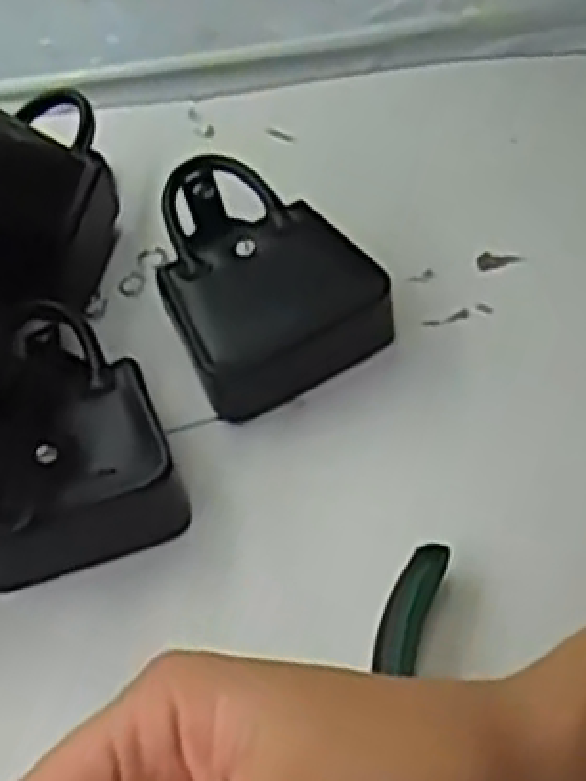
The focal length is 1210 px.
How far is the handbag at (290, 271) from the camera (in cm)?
46.8
